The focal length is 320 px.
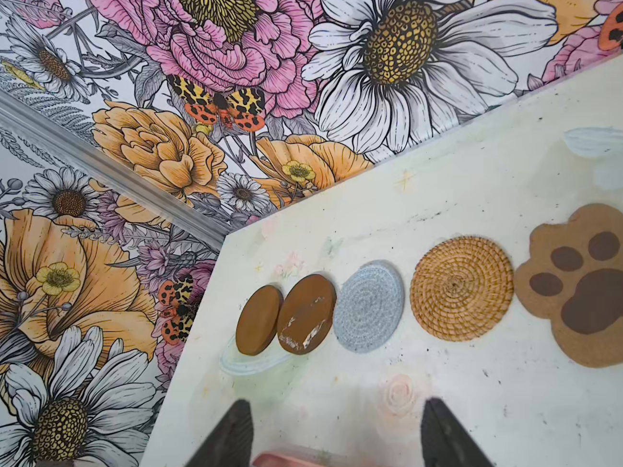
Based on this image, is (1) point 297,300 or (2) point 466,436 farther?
(1) point 297,300

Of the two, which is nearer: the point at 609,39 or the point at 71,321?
the point at 609,39

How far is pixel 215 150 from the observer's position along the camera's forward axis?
0.638 meters

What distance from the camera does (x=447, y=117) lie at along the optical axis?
1.488 ft

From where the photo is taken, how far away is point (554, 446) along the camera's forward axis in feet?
0.710

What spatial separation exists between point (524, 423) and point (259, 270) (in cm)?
48.6

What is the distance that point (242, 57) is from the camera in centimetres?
45.8

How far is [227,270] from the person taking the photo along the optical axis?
742mm

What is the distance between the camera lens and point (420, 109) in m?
0.454

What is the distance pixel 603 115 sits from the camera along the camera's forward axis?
296 millimetres

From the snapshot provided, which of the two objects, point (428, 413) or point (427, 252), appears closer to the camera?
point (428, 413)

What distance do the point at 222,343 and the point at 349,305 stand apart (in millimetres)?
304

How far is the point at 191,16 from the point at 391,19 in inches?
10.09

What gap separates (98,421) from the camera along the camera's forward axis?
0.646m

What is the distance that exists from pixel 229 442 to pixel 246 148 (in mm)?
579

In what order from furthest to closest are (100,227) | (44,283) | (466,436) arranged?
(100,227) → (44,283) → (466,436)

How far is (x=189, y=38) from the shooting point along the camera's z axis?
45.6 cm

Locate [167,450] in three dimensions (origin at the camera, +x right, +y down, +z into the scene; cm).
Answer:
(-24.2, 34.5, 57.0)

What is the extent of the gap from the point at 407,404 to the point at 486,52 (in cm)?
38.1

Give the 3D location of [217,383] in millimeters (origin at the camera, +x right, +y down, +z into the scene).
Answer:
(-155, 235, 556)

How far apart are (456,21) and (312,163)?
313 millimetres

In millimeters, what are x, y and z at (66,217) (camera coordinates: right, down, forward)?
(-486, -30, 686)

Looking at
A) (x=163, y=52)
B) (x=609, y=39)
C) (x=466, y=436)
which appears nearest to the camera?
(x=466, y=436)
